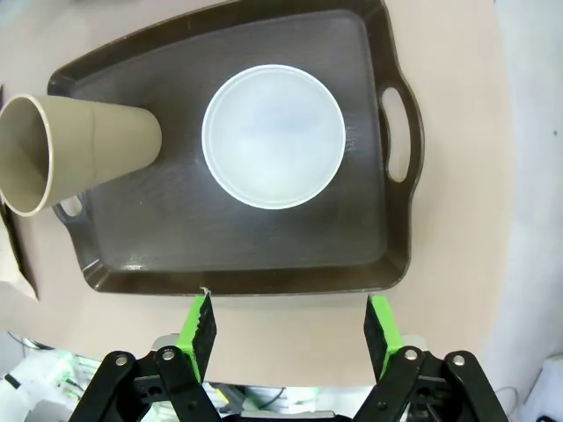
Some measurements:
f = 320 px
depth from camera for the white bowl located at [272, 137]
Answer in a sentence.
The image puts the white bowl located at [272, 137] at a depth of 29.1 centimetres.
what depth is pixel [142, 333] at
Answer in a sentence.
The camera is separated from pixel [142, 333] by 40.4 centimetres.
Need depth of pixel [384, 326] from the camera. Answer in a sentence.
The distance between the lens and pixel [384, 326] is 11.2 centimetres.
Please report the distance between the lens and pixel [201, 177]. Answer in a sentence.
Pixel [201, 177] appears at a camera distance of 31.9 centimetres.
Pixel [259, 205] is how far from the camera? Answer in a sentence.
In this image, the depth of pixel [259, 205] is roughly 25.8 centimetres.
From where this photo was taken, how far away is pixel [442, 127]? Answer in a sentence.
The scene depth at pixel [442, 127] is 26.9 centimetres.
